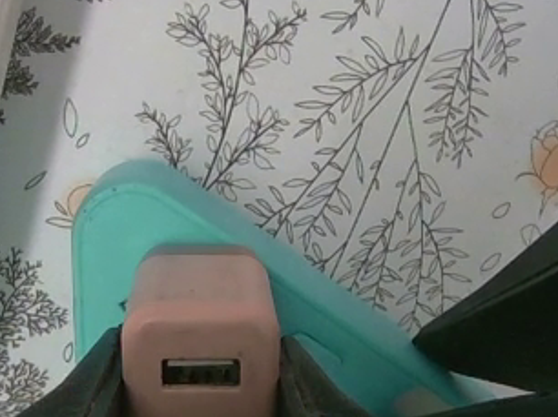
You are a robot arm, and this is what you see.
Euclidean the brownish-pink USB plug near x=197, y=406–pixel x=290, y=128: 0.10 metres.
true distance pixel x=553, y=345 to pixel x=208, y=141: 0.09 metres.
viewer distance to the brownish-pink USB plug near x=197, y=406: 0.12 metres.
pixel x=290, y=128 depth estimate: 0.19 metres.
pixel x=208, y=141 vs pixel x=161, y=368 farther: Pixel x=208, y=141.
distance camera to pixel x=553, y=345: 0.15 metres.
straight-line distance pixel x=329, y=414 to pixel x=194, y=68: 0.11 metres.
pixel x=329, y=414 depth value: 0.10 metres.
